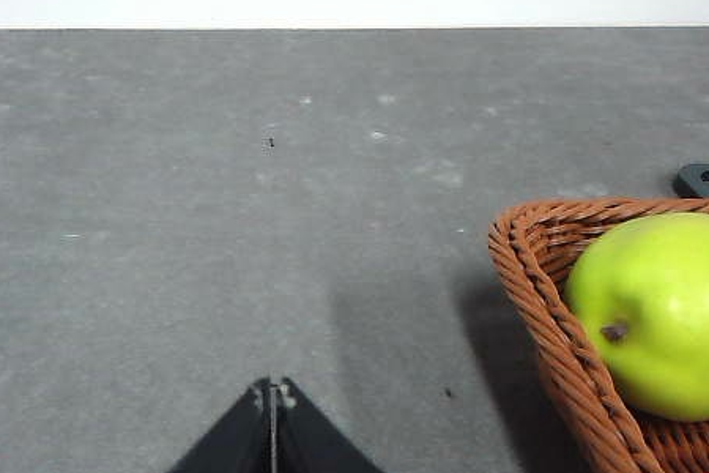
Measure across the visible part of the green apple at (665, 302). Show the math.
Real size ≈ 7.1 cm
Edges: (665, 213), (665, 418)
Apparent size = 418 − 213 = 205 px
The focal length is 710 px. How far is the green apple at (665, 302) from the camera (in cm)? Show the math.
Distance from the camera = focal length × real size ÷ apparent size = 710 × 7.1 ÷ 205 = 24.6 cm
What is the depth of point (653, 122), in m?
0.537
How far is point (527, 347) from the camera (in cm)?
32.4
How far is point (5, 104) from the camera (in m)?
0.562
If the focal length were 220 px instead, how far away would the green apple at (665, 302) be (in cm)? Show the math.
Distance from the camera = focal length × real size ÷ apparent size = 220 × 7.1 ÷ 205 = 7.6 cm
